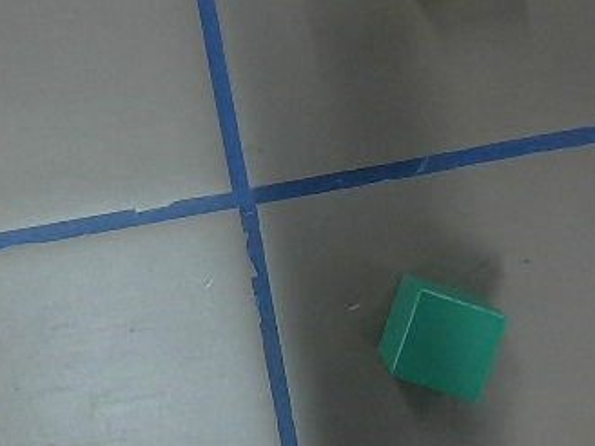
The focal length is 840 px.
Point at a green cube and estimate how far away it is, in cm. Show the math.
Location: (443, 336)
Edge pixels: (425, 385), (456, 292)
Size in pixels = √((456 − 425)² + (385 − 292)²) = 98 px
Real size ≈ 5.1 cm
Depth = focal length × real size / size in pixels = 840 × 5.1 / 98 = 43.7 cm
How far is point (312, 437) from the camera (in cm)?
49.4
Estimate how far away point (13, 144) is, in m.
0.478
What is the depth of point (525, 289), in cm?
48.6
